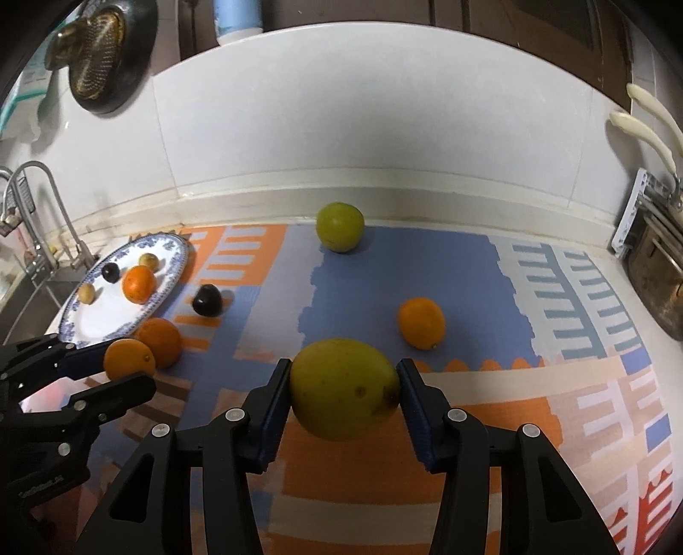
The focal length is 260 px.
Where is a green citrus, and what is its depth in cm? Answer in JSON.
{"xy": [340, 226], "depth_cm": 23.8}
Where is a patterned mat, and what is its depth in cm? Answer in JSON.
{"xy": [427, 264], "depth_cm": 24.7}
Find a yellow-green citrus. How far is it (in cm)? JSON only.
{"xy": [344, 389], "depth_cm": 9.2}
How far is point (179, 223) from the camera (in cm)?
34.1
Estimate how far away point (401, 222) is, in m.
0.307
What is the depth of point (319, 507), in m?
0.106
